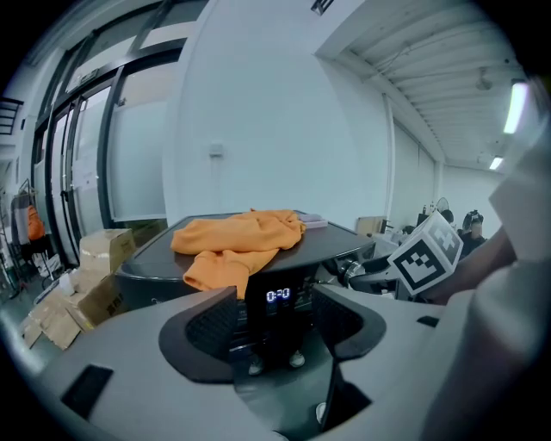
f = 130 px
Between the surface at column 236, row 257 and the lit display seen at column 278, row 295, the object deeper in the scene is the lit display seen at column 278, row 295.
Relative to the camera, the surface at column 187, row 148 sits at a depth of 28.3 inches.
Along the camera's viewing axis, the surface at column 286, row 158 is 36.8 inches out.
